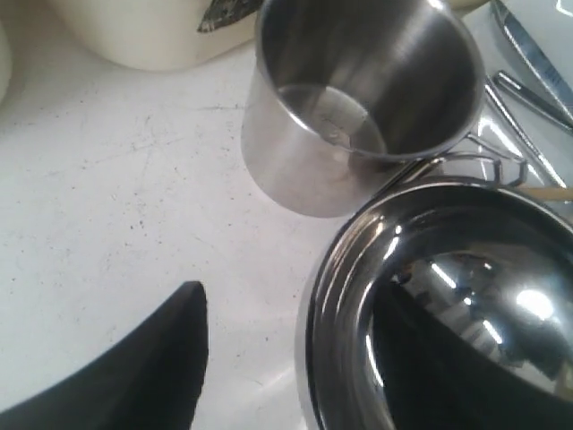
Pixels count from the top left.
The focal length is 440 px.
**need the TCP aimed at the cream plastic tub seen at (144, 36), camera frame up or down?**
up

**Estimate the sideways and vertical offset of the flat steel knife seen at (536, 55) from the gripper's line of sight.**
right by 14.3 centimetres / up by 5.7 centimetres

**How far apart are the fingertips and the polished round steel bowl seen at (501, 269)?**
around 8.6 centimetres

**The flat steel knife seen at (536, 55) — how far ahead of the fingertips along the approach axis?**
around 16.8 centimetres

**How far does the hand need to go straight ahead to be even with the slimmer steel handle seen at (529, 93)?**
around 15.4 centimetres

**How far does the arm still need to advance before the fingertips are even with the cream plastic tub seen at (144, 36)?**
around 9.5 centimetres

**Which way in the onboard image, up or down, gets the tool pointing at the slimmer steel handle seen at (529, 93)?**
up

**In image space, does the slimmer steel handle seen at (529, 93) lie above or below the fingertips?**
above

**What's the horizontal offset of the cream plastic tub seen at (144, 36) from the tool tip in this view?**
left by 6.0 centimetres

